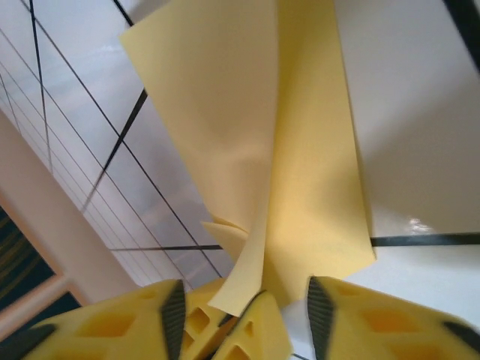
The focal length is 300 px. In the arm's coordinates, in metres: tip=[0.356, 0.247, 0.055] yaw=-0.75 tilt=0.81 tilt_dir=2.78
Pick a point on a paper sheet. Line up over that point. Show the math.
Paper sheet: at (204, 56)
Spot straight below the gripper: (316, 221)
Error right in the picture ≈ -0.055 m
Error up in the picture ≈ 0.050 m
Picture right, in the arm's axes = (cos(yaw), sin(yaw)) = (cos(-0.75), sin(-0.75)) = (0.732, -0.682)
Picture up, in the arm's axes = (-sin(yaw), cos(yaw)) = (0.682, 0.732)
Move = error right × picture right + error up × picture up = -0.055 × (0.732, -0.682) + 0.050 × (0.682, 0.732) = (-0.006, 0.074) m
Target = tip + move = (0.356, 0.247) + (-0.006, 0.074) = (0.350, 0.321) m
Distance to move = √((-0.006)² + 0.074²) = 0.074 m
Lined up before moving (within 0.02 m)? 0.074 ≥ 0.02, so no
